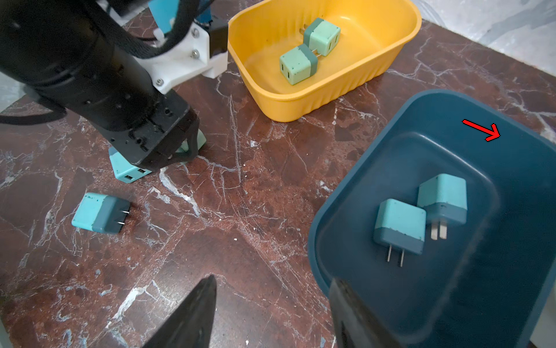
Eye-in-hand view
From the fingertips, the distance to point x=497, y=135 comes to 282 mm.
